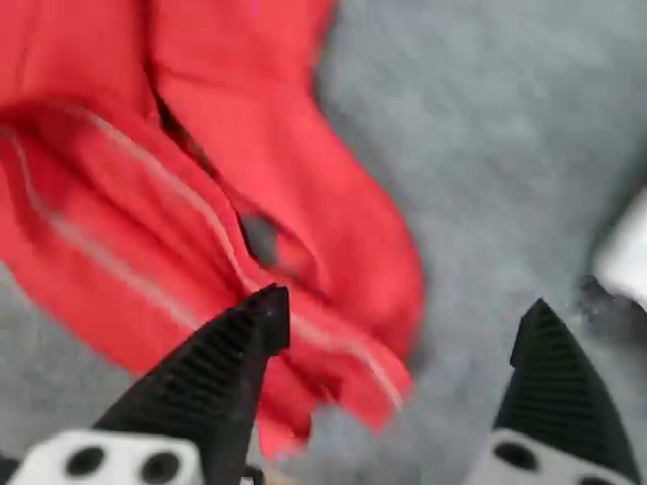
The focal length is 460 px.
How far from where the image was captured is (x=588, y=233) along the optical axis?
8.29 inches

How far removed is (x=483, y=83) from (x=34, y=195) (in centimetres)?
20.0

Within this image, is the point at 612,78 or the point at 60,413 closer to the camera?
the point at 612,78

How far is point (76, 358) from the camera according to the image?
0.242 metres

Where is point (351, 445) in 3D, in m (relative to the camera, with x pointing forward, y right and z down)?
(0.261, 0.019, 0.118)

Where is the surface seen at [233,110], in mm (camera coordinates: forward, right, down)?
(194, -36, -53)

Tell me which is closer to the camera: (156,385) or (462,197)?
(156,385)

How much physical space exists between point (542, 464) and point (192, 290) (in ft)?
0.568

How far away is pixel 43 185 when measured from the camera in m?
0.206

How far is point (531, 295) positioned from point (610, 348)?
0.175 ft

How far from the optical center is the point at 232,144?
19.8cm

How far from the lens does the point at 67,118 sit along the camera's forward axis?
0.196 m

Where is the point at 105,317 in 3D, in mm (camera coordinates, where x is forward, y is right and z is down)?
(220, -101, 39)

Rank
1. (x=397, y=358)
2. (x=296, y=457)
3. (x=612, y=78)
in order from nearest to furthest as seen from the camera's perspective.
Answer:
1. (x=612, y=78)
2. (x=397, y=358)
3. (x=296, y=457)

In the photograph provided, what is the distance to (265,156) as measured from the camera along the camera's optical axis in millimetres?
199

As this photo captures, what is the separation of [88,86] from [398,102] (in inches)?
5.08

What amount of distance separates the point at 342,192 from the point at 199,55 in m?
0.081

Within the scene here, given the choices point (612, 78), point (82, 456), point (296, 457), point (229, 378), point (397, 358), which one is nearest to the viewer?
point (82, 456)

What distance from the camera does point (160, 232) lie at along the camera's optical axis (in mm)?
212

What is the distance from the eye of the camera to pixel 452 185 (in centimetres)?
20.4

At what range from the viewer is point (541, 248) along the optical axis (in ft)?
0.702

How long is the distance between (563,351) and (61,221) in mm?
204
